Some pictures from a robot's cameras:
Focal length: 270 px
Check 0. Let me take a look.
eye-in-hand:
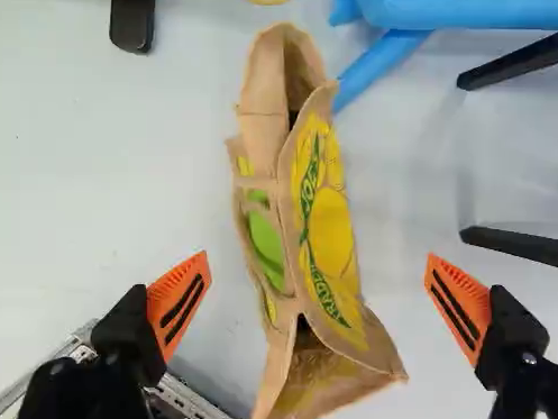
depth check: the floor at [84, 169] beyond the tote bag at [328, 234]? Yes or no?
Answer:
yes
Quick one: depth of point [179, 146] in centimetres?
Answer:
58.7 centimetres
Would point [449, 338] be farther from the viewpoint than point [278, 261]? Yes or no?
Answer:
yes
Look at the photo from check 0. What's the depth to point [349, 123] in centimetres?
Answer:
56.7 centimetres
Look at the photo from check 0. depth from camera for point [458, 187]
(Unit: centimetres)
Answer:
57.8 centimetres
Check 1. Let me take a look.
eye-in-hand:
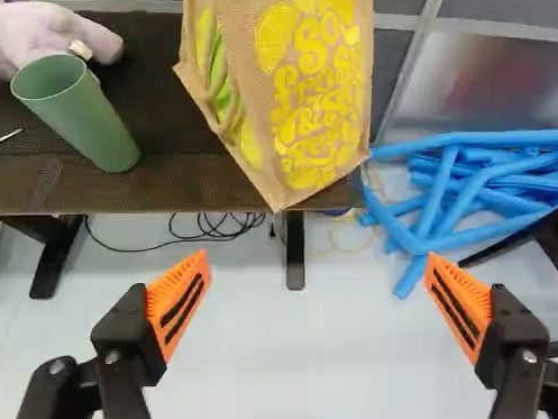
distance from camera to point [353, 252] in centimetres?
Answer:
107.8 centimetres
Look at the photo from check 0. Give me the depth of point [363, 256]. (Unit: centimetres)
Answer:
60.6 centimetres
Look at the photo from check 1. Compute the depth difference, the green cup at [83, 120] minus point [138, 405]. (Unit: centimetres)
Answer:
29.9 centimetres
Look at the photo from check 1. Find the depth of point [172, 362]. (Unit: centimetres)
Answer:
93.6 centimetres
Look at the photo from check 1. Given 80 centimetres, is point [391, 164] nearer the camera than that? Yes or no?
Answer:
no
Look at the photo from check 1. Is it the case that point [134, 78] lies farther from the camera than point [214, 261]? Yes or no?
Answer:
no
